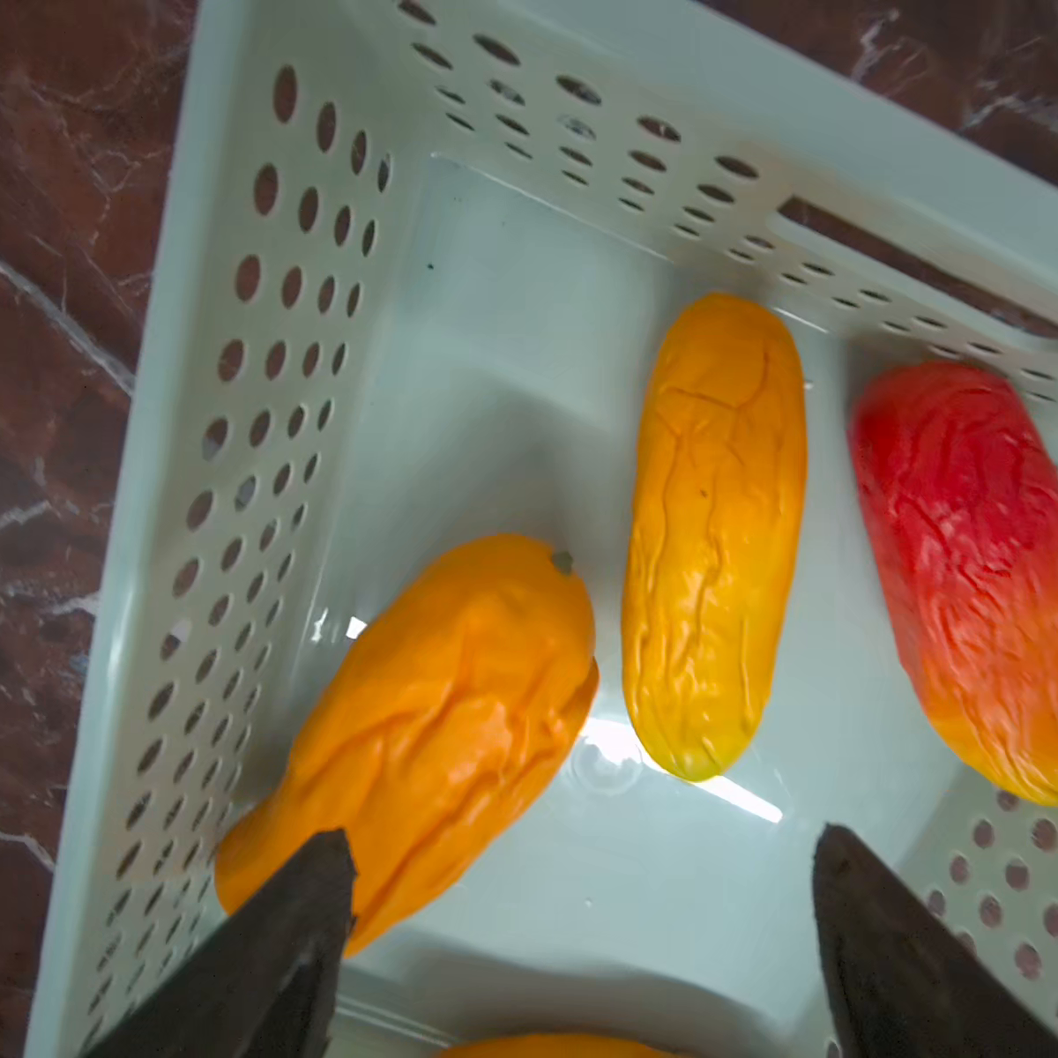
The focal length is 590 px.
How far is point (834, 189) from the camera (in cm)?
9.9
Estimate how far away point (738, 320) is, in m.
0.143
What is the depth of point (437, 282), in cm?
16.7
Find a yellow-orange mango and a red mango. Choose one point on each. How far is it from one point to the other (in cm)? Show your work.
Yellow-orange mango: at (717, 541), depth ≈ 14.6 cm
Red mango: at (971, 576), depth ≈ 14.8 cm
Difference in the image plane ≈ 6.5 cm
Depth difference = 14.8 - 14.6 = 0.2 cm
Distance = √(difference in the image plane² + depth difference²) = √(6.5² + 0.2²) = 6.5 cm
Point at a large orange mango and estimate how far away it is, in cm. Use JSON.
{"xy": [431, 733], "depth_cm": 14.5}
